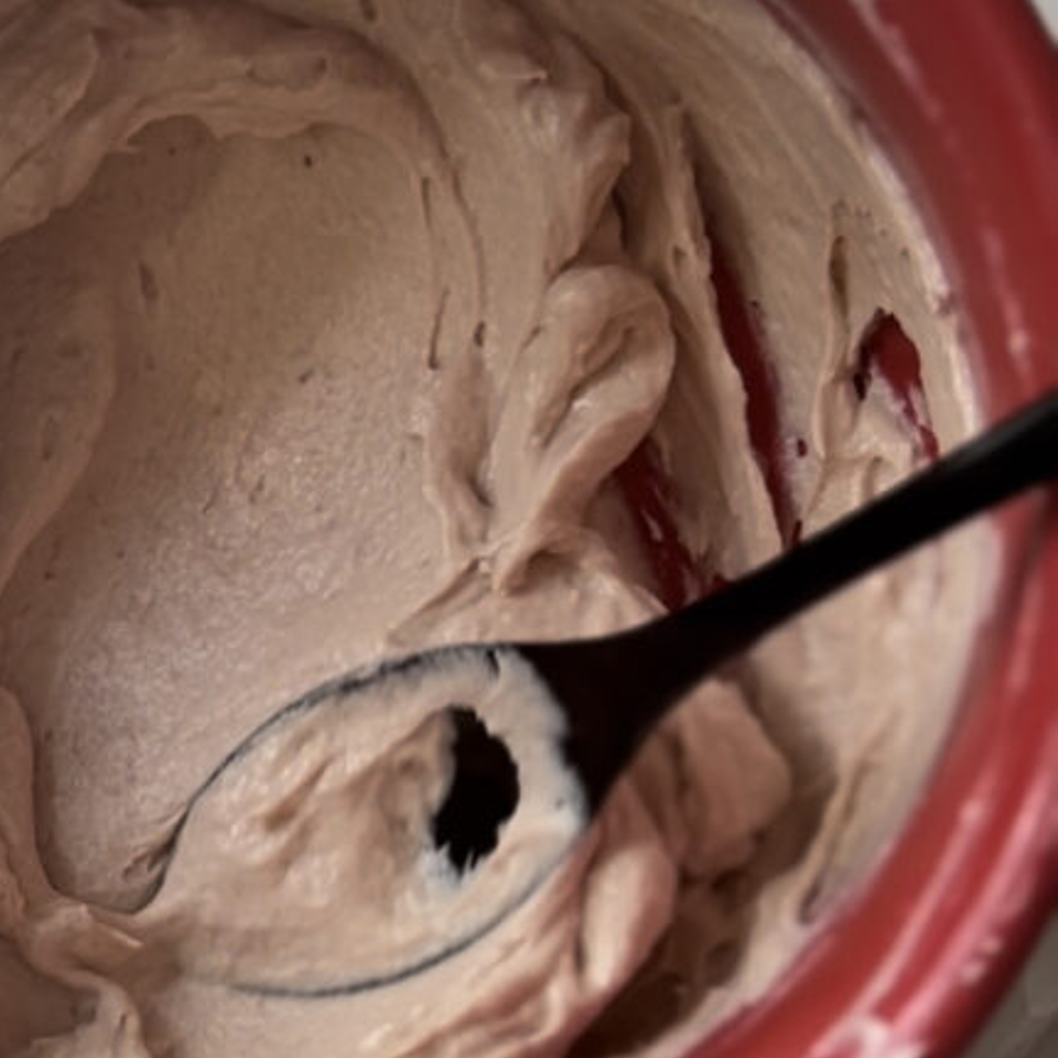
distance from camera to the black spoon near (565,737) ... 344 millimeters
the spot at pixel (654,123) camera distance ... 371 millimeters
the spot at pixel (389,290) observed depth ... 387 millimeters
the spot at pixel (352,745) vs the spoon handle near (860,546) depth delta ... 48 millimeters
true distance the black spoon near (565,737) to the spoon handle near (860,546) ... 38 millimeters
